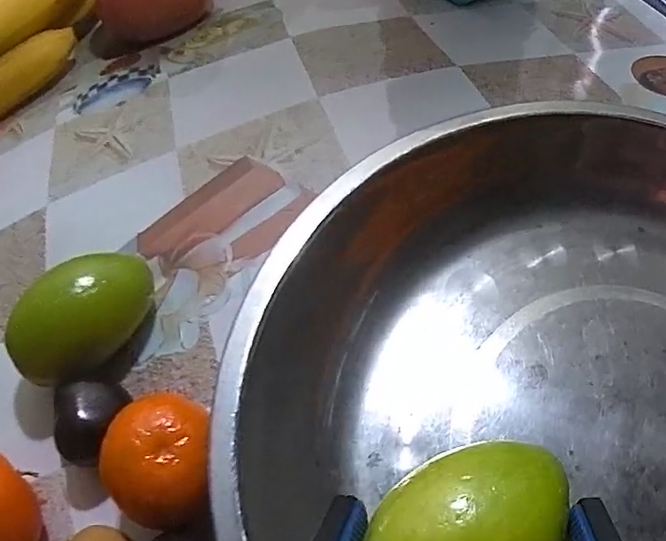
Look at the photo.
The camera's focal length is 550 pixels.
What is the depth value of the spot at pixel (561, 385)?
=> 15.4 cm
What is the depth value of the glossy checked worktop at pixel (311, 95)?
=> 24.3 cm
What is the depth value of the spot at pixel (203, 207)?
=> 21.4 cm
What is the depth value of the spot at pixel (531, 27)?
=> 26.7 cm
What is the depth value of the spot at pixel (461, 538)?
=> 8.8 cm
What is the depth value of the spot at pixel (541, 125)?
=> 17.7 cm
